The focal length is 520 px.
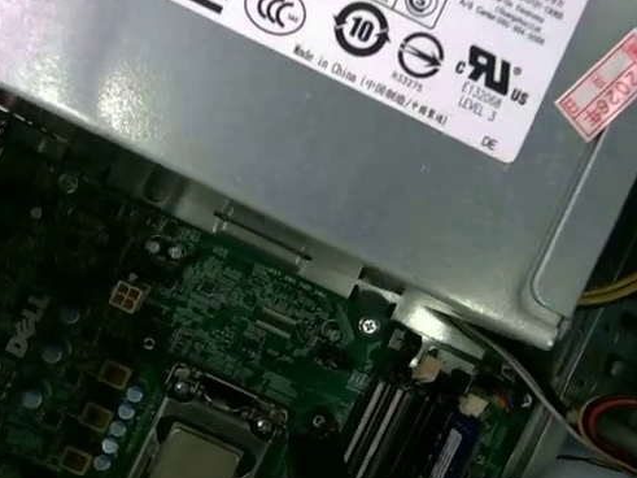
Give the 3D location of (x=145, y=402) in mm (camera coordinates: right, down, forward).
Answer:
(-68, 64, 196)

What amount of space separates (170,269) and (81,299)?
0.037 m

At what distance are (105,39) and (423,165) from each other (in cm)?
4.3

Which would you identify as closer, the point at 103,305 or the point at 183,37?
the point at 183,37

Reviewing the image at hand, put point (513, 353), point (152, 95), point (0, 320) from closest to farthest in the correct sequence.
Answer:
point (152, 95) → point (0, 320) → point (513, 353)

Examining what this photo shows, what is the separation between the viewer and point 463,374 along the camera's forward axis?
0.644 feet

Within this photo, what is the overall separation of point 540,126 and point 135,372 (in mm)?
177

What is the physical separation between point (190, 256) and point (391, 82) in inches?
5.93

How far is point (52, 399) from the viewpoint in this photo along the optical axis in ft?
0.637

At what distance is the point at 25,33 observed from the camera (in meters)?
0.061

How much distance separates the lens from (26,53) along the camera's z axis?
0.061 m

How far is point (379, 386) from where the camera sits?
20.8 centimetres

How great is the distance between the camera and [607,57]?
70mm

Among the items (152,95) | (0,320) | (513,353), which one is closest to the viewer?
(152,95)

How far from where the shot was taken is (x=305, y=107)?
6.5 centimetres

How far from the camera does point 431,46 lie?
0.067m

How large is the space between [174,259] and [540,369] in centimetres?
15.4

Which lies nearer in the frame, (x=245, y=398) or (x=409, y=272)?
(x=409, y=272)

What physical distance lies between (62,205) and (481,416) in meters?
0.191

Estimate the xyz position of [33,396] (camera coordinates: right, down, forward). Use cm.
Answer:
(-11.1, 6.1, 19.0)

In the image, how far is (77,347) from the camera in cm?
19.6

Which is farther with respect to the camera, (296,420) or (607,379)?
(607,379)

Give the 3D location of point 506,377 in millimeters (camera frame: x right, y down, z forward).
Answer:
(77, 57, 215)
